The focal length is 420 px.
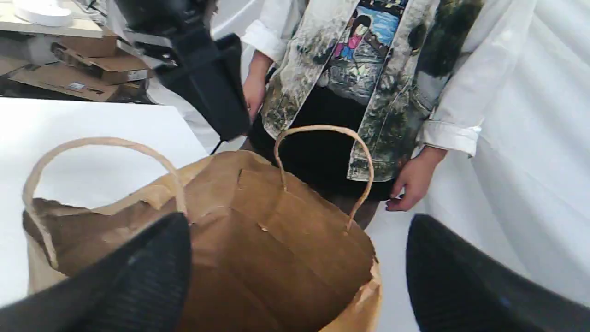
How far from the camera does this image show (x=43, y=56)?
240.1 cm

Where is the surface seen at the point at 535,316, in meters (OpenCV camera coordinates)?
(0.037, 0.027, 0.067)

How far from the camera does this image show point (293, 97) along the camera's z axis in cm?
71.3

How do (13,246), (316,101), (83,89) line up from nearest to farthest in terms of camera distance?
(13,246)
(316,101)
(83,89)

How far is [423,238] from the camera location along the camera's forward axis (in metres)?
0.106

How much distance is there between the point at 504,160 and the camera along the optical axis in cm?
89.2

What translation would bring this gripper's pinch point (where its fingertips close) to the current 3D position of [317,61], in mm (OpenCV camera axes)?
(32, -161, 564)

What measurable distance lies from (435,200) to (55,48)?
236.0 cm

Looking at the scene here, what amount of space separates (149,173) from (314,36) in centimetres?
36.9

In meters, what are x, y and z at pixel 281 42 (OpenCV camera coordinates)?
(-0.029, -0.177, 0.741)

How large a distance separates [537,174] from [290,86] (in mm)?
538

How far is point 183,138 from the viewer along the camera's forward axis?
876mm

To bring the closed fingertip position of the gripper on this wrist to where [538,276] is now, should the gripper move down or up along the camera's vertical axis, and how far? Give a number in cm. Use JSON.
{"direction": "down", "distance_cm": 22.7}

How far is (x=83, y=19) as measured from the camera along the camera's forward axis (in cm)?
127.4

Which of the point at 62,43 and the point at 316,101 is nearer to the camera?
the point at 316,101

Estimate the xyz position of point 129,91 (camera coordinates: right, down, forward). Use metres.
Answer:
(-0.963, -0.287, 2.403)

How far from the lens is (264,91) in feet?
2.498

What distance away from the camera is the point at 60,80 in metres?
2.178

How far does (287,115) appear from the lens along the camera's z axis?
2.380ft

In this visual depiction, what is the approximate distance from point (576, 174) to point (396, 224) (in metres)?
0.411

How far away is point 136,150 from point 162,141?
6.3cm

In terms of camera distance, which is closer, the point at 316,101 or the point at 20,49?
the point at 316,101

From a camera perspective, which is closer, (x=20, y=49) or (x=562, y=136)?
(x=562, y=136)

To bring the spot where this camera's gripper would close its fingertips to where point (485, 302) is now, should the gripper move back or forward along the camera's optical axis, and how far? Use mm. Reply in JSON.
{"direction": "back", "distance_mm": 44}

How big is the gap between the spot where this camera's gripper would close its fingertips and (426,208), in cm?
98.3

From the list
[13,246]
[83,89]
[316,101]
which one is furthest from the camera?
[83,89]

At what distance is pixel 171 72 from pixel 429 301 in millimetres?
227
